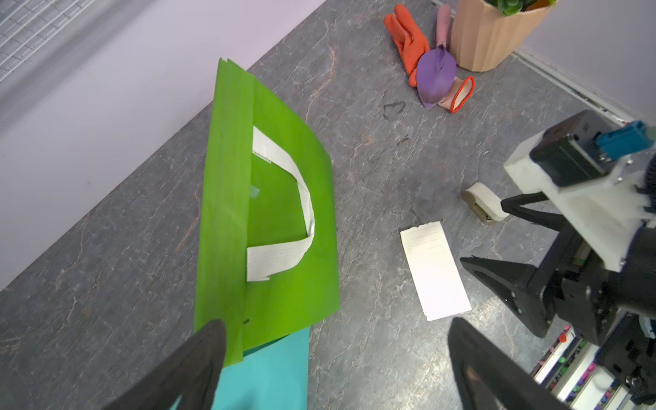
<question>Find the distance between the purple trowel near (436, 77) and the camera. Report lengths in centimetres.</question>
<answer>about 42.8 cm</answer>
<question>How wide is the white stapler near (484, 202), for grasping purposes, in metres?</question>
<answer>about 0.039 m</answer>
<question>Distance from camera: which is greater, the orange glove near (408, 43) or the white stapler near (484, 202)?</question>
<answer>the orange glove</answer>
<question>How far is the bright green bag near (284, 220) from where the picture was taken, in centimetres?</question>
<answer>about 23.2 cm</answer>
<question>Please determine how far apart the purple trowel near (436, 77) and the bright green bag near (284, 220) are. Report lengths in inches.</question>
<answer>about 15.4 in</answer>
